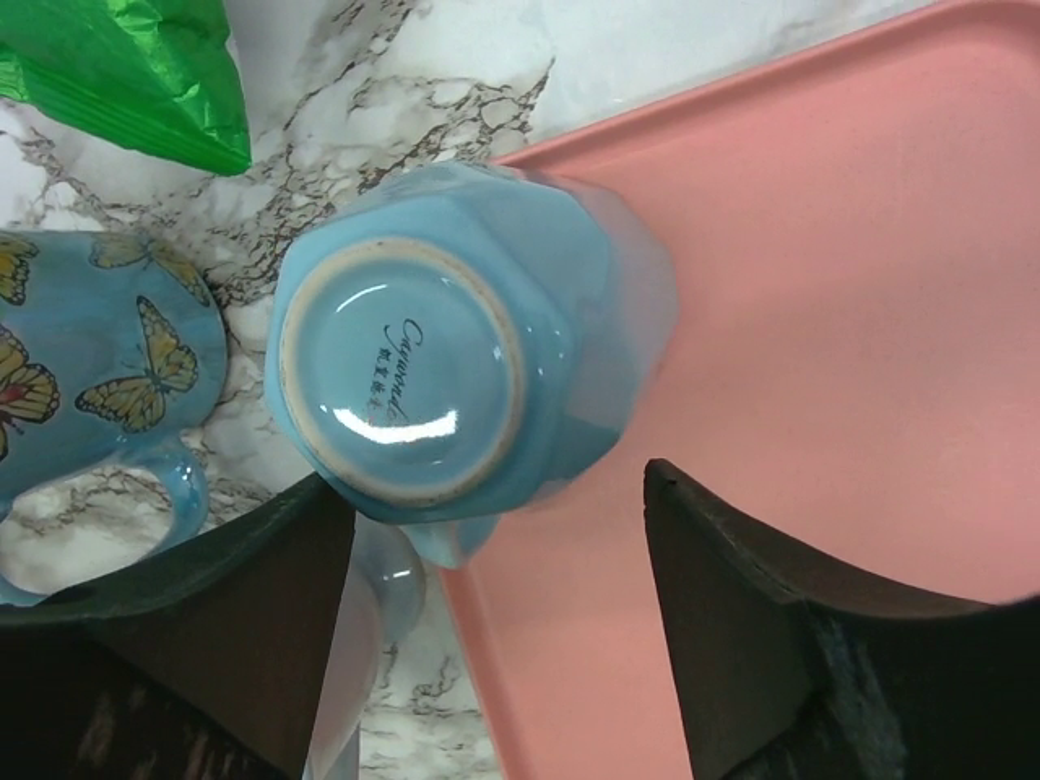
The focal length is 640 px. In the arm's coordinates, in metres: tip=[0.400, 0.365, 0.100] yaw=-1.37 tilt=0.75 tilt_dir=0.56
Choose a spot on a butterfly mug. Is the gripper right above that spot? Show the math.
Butterfly mug: pixel (98, 358)
Going straight down, the gripper lands at: (498, 477)
Gap right in the image ~ -0.136 m
Gap up in the image ~ 0.024 m
Image right, in the arm's axes = (cos(yaw), sin(yaw)) = (cos(-1.37), sin(-1.37)) = (0.199, -0.980)
Image up, in the arm's axes = (-sin(yaw), cos(yaw)) = (0.980, 0.199)
Move = gap right * image right + gap up * image up = -0.136 * (0.199, -0.980) + 0.024 * (0.980, 0.199) = (-0.004, 0.138) m
New position = tip + move = (0.400, 0.365) + (-0.004, 0.138) = (0.396, 0.503) m
Distance to move = sqrt((-0.004)**2 + 0.138**2) = 0.138 m
Lined up (within 0.02 m)? 0.138 >= 0.02, so no
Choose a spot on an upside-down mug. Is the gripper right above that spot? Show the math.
Upside-down mug: pixel (439, 350)
Going straight down, the gripper lands at: (498, 477)
Gap right in the image ~ 0.003 m
Gap up in the image ~ 0.035 m
Image right, in the arm's axes = (cos(yaw), sin(yaw)) = (cos(-1.37), sin(-1.37)) = (0.199, -0.980)
Image up, in the arm's axes = (-sin(yaw), cos(yaw)) = (0.980, 0.199)
Move = gap right * image right + gap up * image up = 0.003 * (0.199, -0.980) + 0.035 * (0.980, 0.199) = (0.035, 0.004) m
New position = tip + move = (0.400, 0.365) + (0.035, 0.004) = (0.435, 0.369) m
Distance to move = sqrt(0.035**2 + 0.004**2) = 0.035 m
Lined up (within 0.02 m)? 0.035 >= 0.02, so no
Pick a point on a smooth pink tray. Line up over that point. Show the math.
Smooth pink tray: pixel (813, 244)
Going straight down, the gripper lands at: (498, 477)
Gap right in the image ~ 0.071 m
Gap up in the image ~ 0.055 m
Image right, in the arm's axes = (cos(yaw), sin(yaw)) = (cos(-1.37), sin(-1.37)) = (0.199, -0.980)
Image up, in the arm's axes = (-sin(yaw), cos(yaw)) = (0.980, 0.199)
Move = gap right * image right + gap up * image up = 0.071 * (0.199, -0.980) + 0.055 * (0.980, 0.199) = (0.068, -0.059) m
New position = tip + move = (0.400, 0.365) + (0.068, -0.059) = (0.468, 0.306) m
Distance to move = sqrt(0.068**2 + (-0.059)**2) = 0.090 m
Lined up before the move (within 0.02 m)? 0.090 >= 0.02, so no
